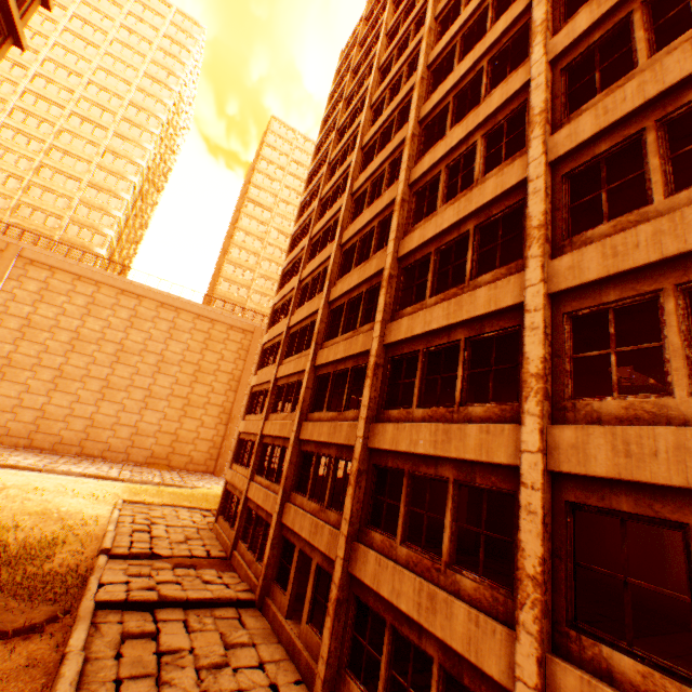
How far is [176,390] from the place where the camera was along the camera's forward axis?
3888cm

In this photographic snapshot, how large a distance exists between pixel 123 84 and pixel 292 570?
68232 mm

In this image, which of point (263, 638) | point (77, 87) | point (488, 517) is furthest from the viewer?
point (77, 87)

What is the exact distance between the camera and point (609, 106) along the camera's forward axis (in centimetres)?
626

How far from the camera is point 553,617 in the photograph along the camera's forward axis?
474 centimetres

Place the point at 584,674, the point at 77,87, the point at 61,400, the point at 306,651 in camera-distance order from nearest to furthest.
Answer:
1. the point at 584,674
2. the point at 306,651
3. the point at 61,400
4. the point at 77,87

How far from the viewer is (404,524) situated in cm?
770

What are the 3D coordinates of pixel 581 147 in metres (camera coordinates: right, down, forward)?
(4.51, -3.81, 6.64)

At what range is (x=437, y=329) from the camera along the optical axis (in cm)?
855

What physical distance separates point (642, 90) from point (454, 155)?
204 inches

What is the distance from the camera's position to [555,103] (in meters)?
7.59

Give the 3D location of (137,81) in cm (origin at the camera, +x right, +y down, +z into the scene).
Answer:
(-3115, -3956, 5178)

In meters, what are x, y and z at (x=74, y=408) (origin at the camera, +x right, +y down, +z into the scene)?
(-26.82, 6.13, 34.12)

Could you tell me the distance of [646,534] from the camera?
11539 mm

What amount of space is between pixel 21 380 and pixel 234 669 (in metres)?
37.1

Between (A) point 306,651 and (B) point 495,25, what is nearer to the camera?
(A) point 306,651

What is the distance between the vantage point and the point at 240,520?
1680 centimetres

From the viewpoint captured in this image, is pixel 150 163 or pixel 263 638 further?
pixel 150 163

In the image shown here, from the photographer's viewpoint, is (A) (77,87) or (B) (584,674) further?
(A) (77,87)

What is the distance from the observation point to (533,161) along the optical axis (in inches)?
289

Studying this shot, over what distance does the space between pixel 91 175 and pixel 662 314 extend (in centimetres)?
6144

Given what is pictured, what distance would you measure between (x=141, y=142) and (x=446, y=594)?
64.5 metres

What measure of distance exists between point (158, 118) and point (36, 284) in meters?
34.0
